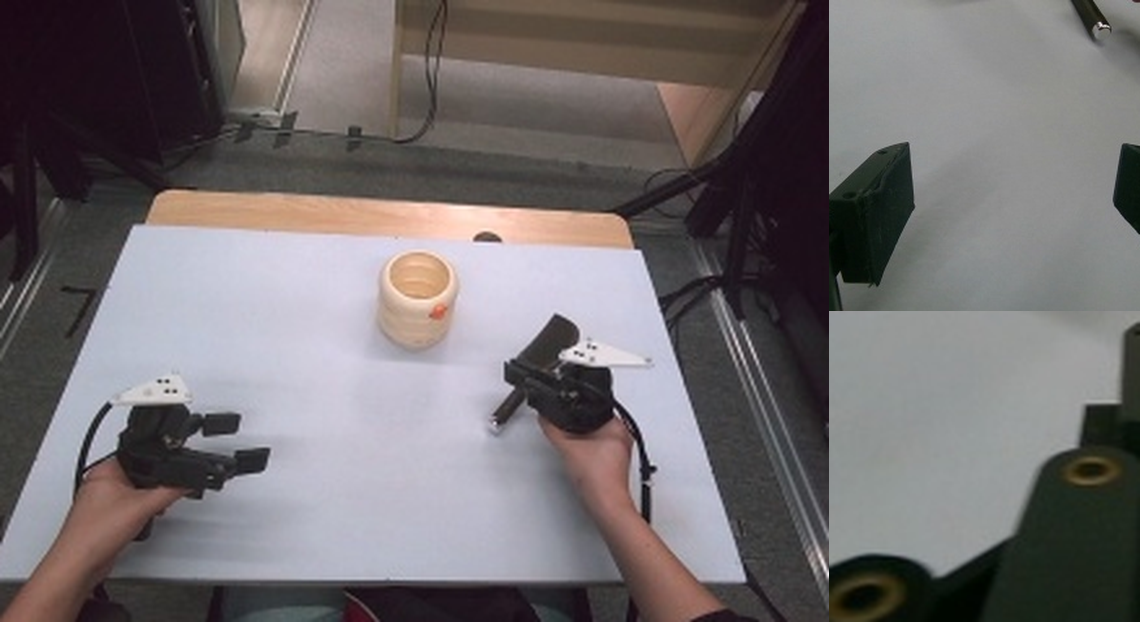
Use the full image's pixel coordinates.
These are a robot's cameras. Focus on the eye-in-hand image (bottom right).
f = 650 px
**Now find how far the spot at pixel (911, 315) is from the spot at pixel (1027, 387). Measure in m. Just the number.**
0.059

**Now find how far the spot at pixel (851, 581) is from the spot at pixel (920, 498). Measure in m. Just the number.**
0.112

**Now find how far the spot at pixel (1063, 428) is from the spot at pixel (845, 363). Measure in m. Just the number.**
0.084

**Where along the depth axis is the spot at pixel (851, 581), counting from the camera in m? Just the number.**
0.068

